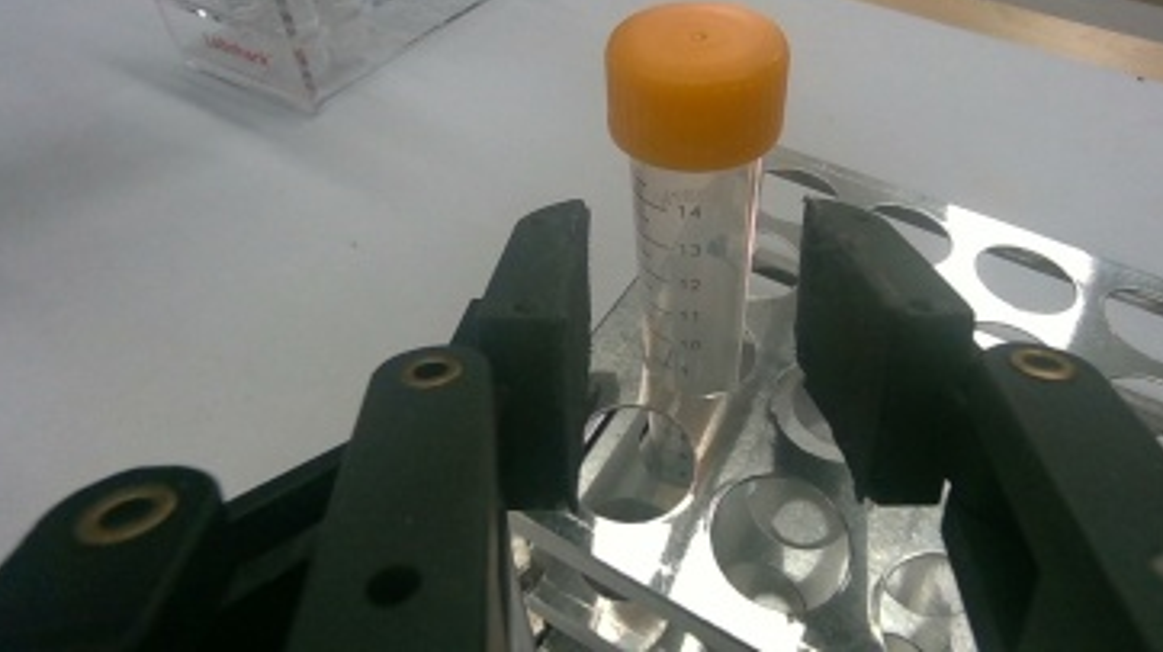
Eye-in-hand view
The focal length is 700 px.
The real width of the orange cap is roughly 2.0cm.
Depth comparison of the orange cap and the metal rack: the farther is the metal rack.
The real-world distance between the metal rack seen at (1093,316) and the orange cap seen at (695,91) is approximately 9.6cm.
